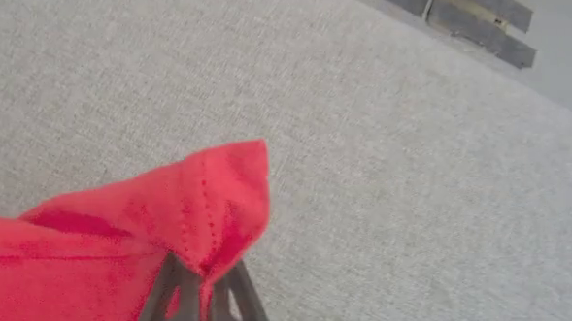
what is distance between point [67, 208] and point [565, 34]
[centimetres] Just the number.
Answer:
90.0
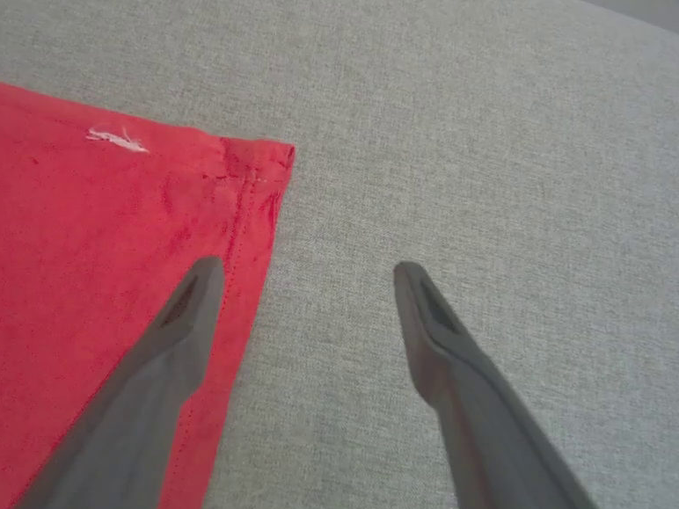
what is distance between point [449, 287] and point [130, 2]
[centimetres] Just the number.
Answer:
21.5
